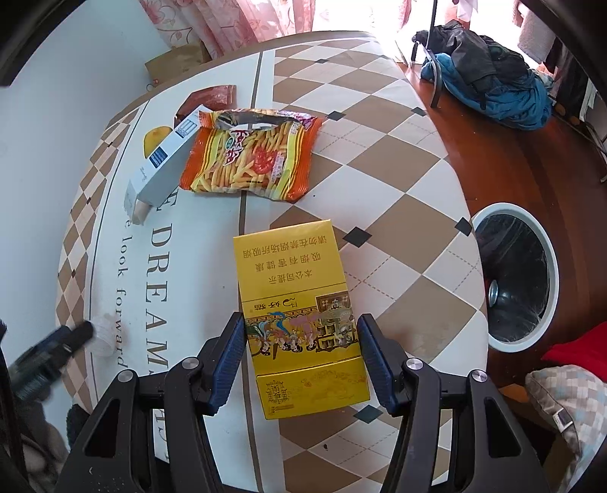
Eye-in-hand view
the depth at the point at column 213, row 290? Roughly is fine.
17 cm
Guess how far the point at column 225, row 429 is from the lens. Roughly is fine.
14 cm
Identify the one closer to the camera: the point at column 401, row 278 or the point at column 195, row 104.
the point at column 401, row 278
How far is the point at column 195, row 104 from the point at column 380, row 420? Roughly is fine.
34 cm
